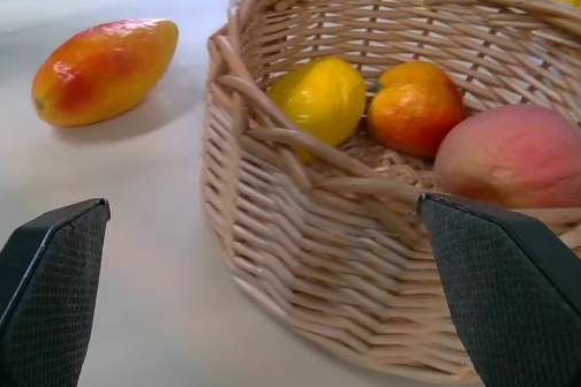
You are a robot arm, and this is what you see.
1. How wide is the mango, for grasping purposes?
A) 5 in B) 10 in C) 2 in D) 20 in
C
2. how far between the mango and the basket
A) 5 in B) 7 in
B
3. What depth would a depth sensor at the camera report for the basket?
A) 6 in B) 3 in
A
